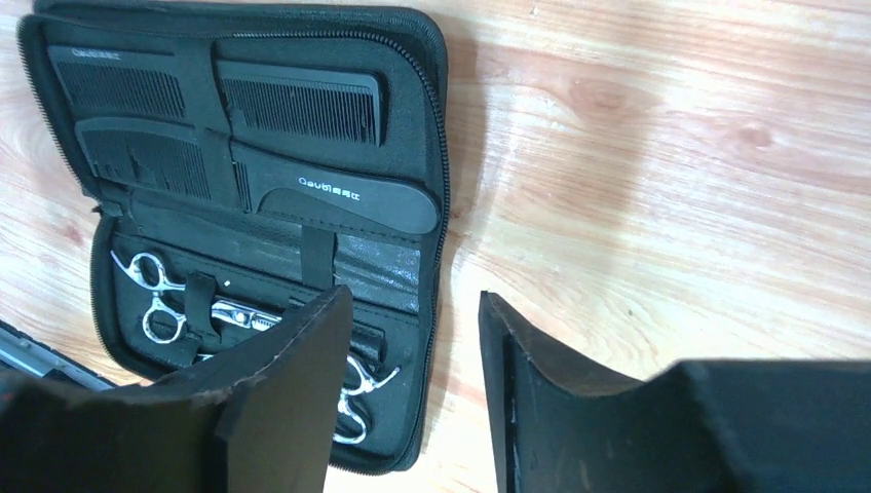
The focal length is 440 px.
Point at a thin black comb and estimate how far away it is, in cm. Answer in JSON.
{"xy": [303, 102], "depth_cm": 17.2}
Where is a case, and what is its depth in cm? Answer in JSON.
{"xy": [245, 117], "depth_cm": 18.8}
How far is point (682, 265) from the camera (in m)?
0.154
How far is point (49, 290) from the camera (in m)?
0.323
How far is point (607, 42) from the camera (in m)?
0.142
